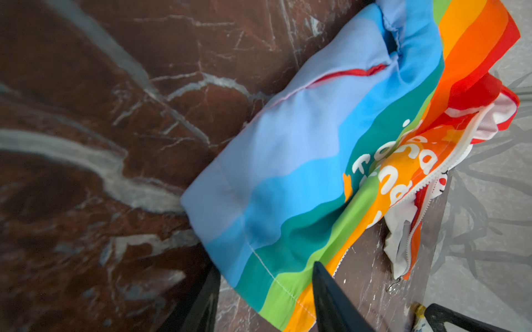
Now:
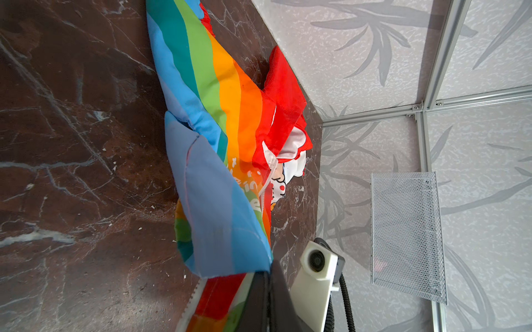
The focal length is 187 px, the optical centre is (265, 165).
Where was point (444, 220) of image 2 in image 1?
out of view
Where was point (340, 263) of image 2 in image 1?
moved
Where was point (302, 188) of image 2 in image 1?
hidden
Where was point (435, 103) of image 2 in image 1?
out of view
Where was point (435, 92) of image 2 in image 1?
out of view
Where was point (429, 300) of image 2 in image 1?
out of view
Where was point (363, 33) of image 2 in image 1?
out of view
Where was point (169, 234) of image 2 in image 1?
hidden
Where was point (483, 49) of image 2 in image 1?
out of view
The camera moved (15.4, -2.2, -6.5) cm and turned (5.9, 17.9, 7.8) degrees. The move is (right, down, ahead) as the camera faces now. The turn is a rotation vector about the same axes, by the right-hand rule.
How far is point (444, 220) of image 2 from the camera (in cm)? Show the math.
In image 1: out of view, so can't triangulate
Estimated depth ≈ 62.2 cm
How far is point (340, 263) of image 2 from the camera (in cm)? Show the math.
In image 1: it moved, so can't triangulate
Estimated depth ≈ 21.4 cm
